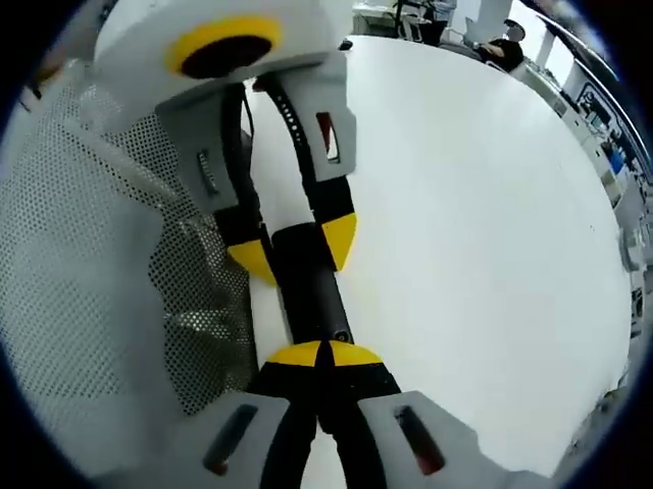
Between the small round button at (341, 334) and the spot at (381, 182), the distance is 0.134 m.
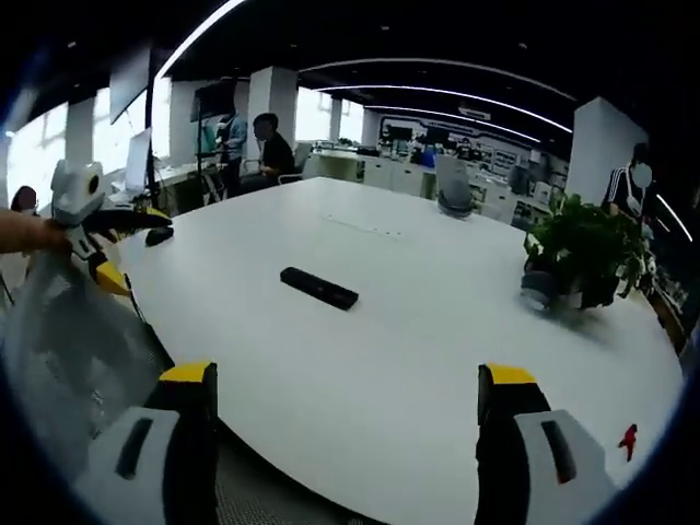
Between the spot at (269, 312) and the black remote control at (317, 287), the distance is 0.095 m.
